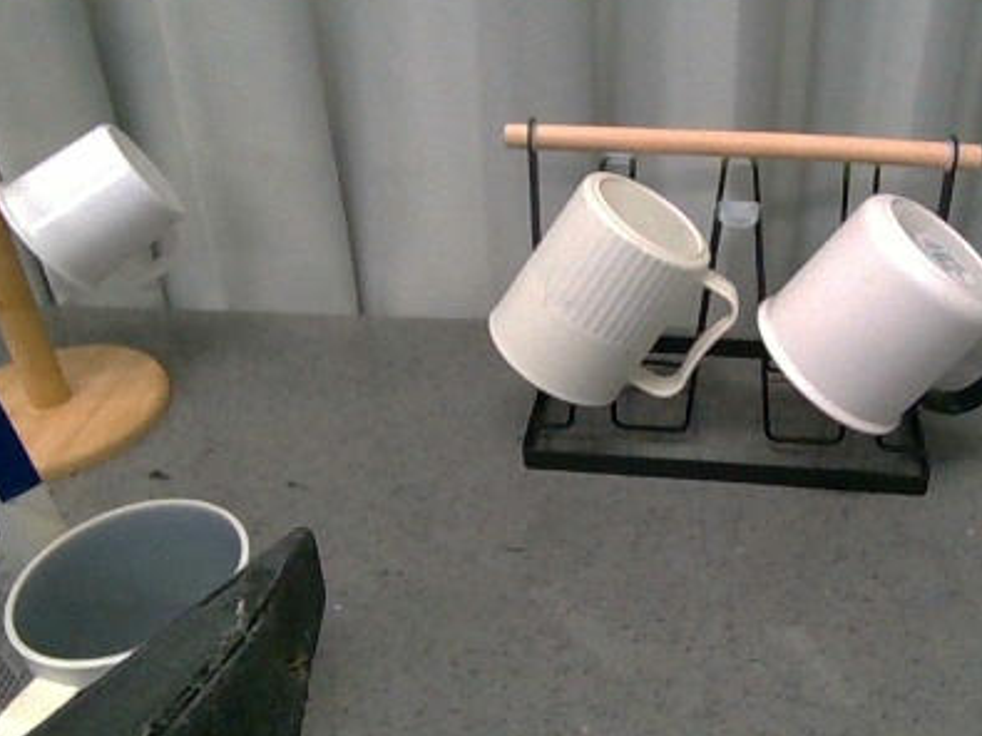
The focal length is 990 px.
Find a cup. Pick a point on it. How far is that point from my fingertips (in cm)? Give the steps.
Where the fingertips would meet: at (705, 555), depth ≈ 10.0 cm
Cup: at (617, 269), depth ≈ 47.3 cm
Forward = object depth - fingertip depth = 47.3 - 10.0 = 37.3 cm
Right of the fingertips ≈ -1.3 cm
Down from the fingertips ≈ -5.3 cm
Total distance = sqrt(forward^2 + right^2 + down^2) = sqrt(37.3^2 + (-1.3)^2 + (-5.3)^2) = 37.7 cm
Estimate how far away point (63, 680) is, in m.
0.328
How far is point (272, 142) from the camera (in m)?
0.637
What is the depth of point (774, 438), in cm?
57.2
